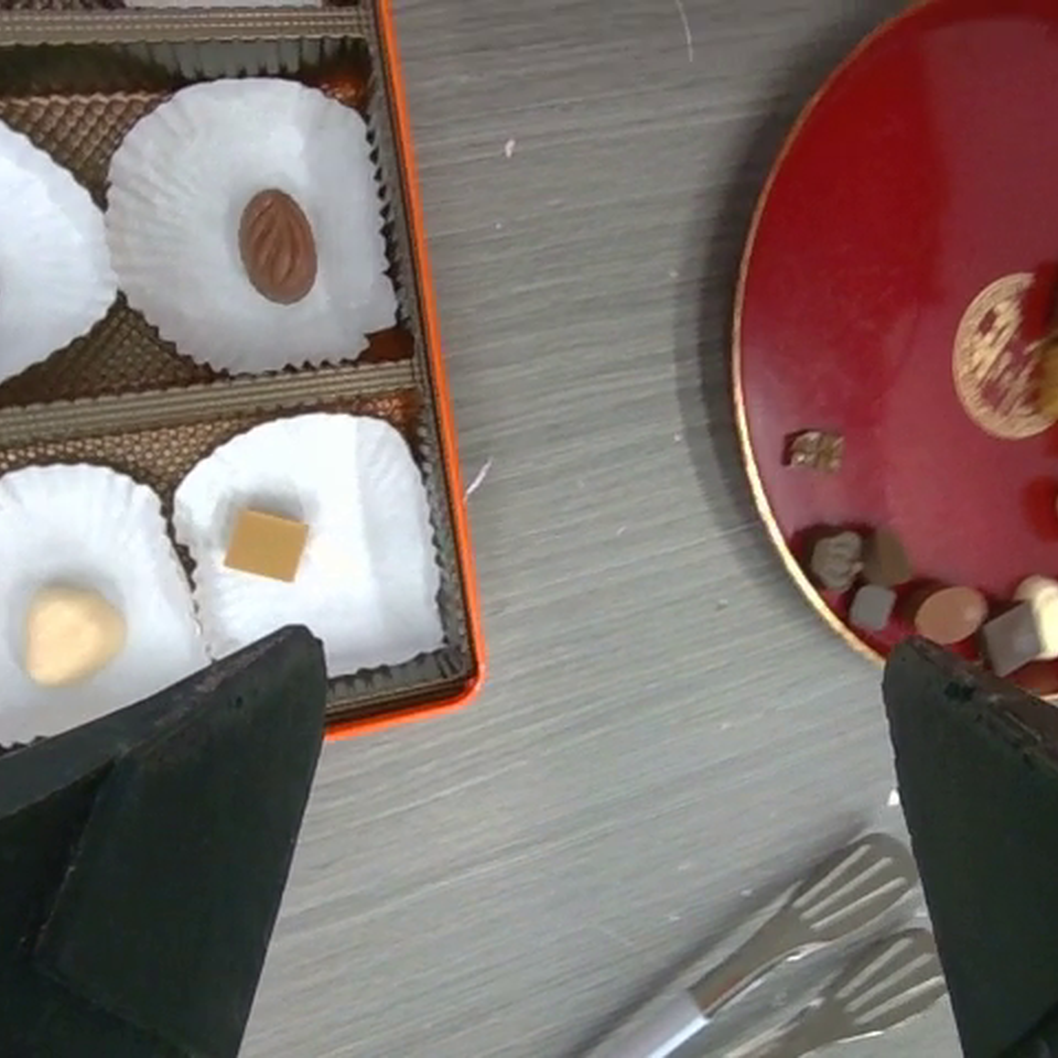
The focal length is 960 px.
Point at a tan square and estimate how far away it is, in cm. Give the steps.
Position in the image: (263, 538)
Opposite edges: (229, 536), (300, 553)
Size in the image = sqrt((300 - 229)**2 + (553 - 536)**2) = 73 px
True size ~ 2.3 cm
Depth = focal length * true size / size in the image = 960 * 2.3 / 73 = 30.2 cm
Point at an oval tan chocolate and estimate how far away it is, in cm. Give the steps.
Position in the image: (276, 230)
Opposite edges: (277, 190), (277, 303)
Size in the image = 303 - 190 = 113 px
True size ~ 3.5 cm
Depth = focal length * true size / size in the image = 960 * 3.5 / 113 = 29.7 cm
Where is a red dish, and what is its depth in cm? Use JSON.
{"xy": [1028, 131], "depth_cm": 40.9}
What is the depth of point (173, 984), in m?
0.098
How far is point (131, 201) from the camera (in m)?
0.295
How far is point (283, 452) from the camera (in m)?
0.321
